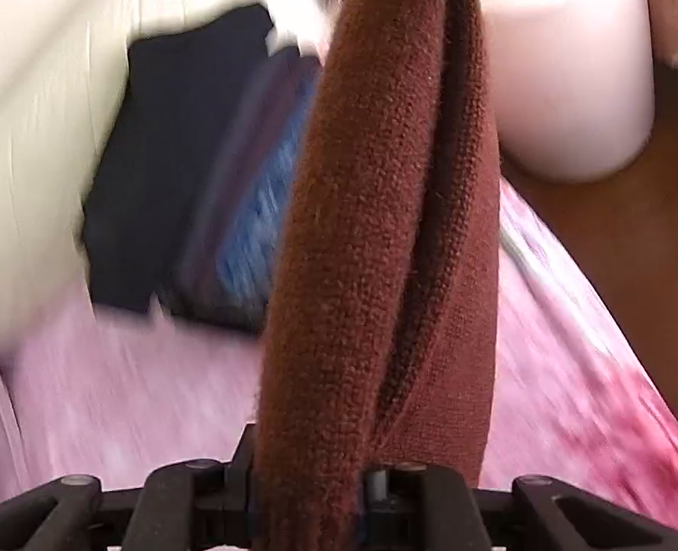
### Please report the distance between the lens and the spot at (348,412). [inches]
Estimated at 4.1 inches.

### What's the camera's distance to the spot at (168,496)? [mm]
About 89 millimetres from the camera.

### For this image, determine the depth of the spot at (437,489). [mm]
About 94 millimetres.

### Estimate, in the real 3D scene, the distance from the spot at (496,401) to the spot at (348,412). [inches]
The distance is about 15.9 inches.

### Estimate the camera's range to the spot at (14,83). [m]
It's roughly 0.836 metres from the lens.

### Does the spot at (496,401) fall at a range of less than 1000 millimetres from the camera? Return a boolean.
true

